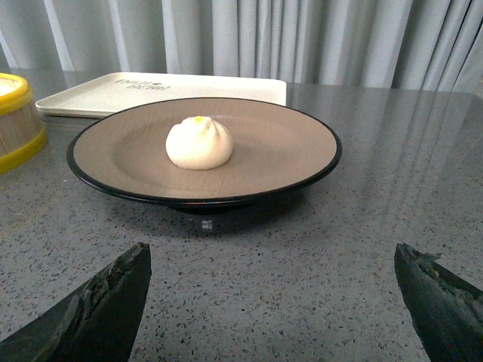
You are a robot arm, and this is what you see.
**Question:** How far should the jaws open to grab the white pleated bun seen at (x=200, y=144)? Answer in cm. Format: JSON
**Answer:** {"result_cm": 5.8}

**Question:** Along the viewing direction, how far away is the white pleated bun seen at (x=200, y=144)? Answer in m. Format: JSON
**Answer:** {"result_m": 0.245}

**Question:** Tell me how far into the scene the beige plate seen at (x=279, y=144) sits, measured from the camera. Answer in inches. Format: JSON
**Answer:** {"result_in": 11.6}

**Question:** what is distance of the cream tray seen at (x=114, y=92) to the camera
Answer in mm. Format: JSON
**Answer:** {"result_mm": 573}

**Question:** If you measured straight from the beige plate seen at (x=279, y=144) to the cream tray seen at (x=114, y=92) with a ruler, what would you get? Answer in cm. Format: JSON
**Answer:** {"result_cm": 41.9}

